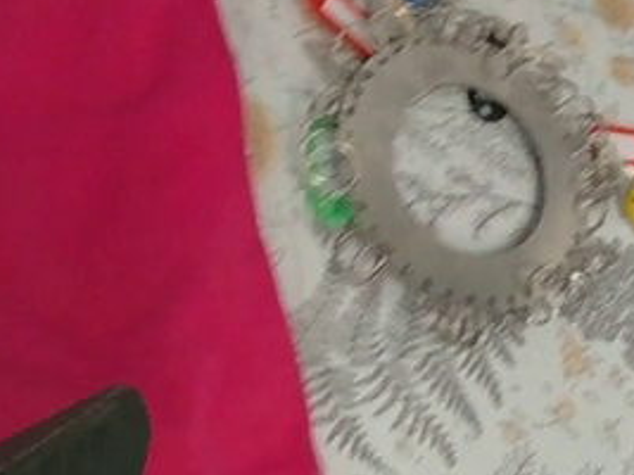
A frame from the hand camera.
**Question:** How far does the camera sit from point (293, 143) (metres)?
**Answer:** About 0.418 metres.

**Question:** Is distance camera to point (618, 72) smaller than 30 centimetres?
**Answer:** No

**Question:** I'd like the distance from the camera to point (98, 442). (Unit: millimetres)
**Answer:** 131 millimetres.

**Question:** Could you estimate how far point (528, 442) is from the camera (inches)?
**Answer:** The depth is 16.3 inches.

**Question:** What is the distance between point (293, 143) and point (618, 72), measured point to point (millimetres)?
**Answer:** roughly 204 millimetres

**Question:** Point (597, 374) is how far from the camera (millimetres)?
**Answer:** Depth: 439 millimetres.

